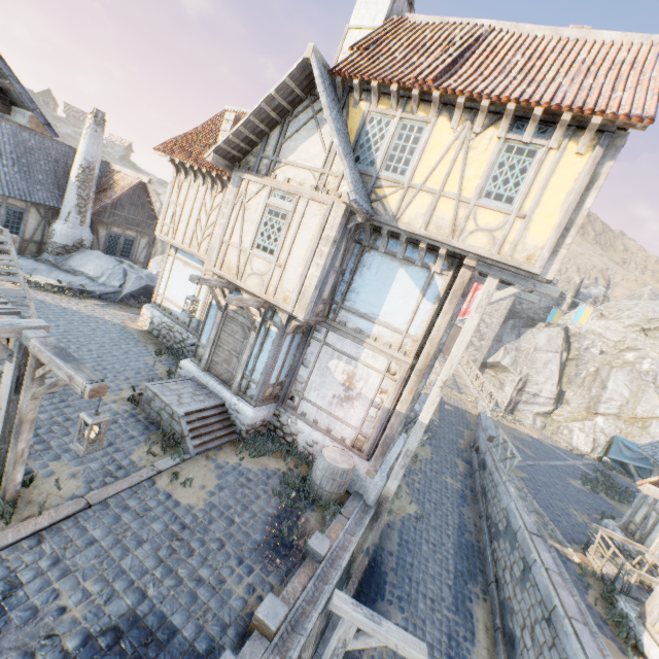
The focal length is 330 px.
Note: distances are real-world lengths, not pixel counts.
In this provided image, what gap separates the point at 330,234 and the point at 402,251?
1905 mm

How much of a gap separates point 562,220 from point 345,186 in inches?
188

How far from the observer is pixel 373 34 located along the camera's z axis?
362 inches

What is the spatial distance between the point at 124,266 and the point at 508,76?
18102 millimetres

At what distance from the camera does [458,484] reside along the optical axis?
603 inches

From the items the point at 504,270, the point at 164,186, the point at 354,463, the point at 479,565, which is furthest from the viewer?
the point at 164,186

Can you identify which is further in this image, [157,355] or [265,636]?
[157,355]

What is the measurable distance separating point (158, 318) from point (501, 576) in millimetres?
15709

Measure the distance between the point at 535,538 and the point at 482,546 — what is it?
9.79 ft

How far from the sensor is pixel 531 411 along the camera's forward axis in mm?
36156

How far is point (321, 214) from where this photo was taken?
27.1 feet

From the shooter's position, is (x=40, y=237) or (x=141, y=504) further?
(x=40, y=237)

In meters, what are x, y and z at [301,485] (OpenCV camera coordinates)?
(-0.73, 4.01, 8.47)

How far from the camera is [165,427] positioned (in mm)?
8578

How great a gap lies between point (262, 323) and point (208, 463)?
3.83 meters

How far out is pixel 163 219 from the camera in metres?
13.0

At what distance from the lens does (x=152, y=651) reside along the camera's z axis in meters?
4.43

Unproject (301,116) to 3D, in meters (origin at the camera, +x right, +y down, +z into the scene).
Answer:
(-0.76, -5.70, 8.83)

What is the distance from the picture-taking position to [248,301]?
8.41m

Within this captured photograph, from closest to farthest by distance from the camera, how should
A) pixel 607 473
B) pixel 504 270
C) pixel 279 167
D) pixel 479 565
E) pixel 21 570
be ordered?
pixel 21 570, pixel 504 270, pixel 279 167, pixel 479 565, pixel 607 473

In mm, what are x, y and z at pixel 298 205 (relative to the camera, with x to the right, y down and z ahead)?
(-820, -3239, 8602)

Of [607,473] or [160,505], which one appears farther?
[607,473]

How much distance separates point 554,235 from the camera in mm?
6695
